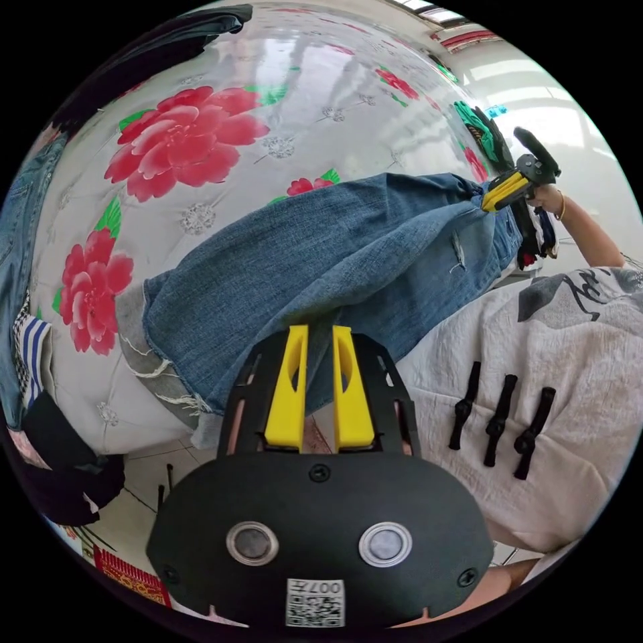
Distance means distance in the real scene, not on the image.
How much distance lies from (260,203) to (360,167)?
5.39 inches

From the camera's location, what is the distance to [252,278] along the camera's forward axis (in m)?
0.16

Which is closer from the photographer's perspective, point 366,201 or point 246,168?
point 246,168

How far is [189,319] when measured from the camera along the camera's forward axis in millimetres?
140

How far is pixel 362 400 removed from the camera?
0.243 feet

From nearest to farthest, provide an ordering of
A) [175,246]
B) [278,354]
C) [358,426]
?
1. [358,426]
2. [278,354]
3. [175,246]

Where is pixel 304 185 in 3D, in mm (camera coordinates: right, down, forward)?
(-20, -145, 161)

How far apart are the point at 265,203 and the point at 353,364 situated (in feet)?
0.54

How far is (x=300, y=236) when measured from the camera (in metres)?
0.17

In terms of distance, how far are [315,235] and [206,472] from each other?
19.0 centimetres

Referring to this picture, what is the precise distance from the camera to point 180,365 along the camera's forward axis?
5.29 inches

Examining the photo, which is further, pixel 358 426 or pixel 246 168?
pixel 246 168

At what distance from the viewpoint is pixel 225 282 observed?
14.7 cm

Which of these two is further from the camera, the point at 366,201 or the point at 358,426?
the point at 366,201

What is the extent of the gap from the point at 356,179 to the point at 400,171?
0.09 meters

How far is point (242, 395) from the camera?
0.242 ft

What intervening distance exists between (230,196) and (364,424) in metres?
0.20

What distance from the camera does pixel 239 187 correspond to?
5.44 inches

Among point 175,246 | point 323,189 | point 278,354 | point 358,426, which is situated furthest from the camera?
point 323,189

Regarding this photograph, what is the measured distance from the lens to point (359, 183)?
6.84 inches

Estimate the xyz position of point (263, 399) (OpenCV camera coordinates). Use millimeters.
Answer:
(-25, 30, 73)

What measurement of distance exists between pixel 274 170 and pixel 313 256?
10.1 cm

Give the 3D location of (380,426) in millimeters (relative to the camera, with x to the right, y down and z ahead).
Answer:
(22, 38, 64)
